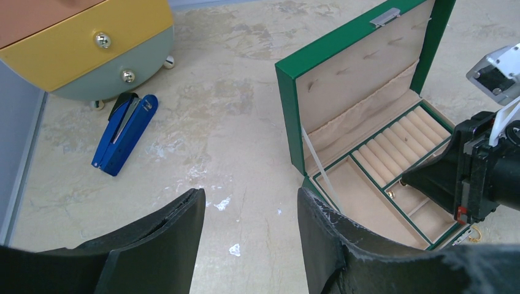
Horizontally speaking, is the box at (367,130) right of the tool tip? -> yes
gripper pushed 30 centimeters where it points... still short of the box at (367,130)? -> no
